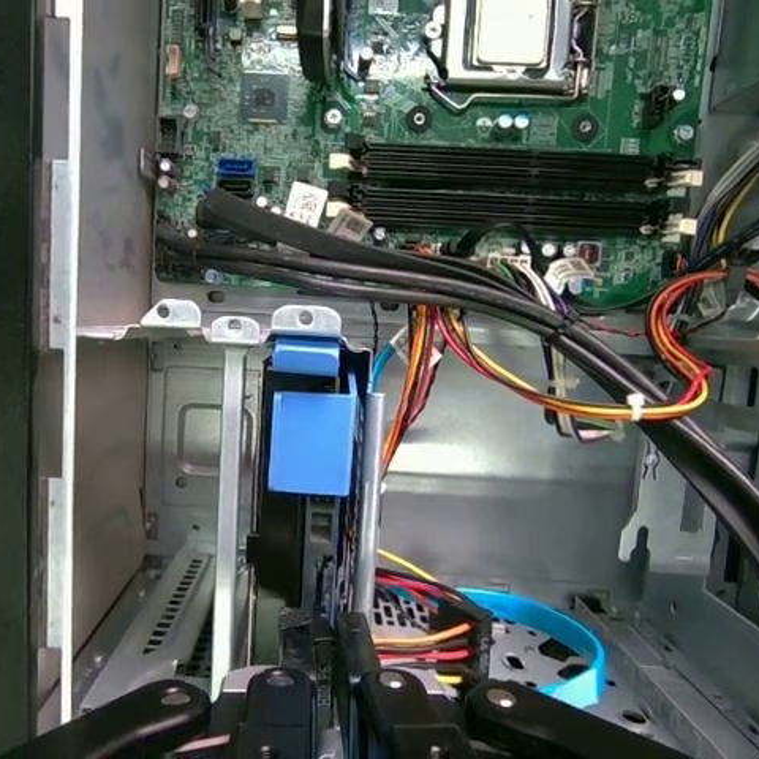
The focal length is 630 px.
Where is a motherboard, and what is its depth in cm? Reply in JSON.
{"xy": [424, 119], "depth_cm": 28.5}
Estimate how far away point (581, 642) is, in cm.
27.0
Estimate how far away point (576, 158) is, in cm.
28.2
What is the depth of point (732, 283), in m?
0.246
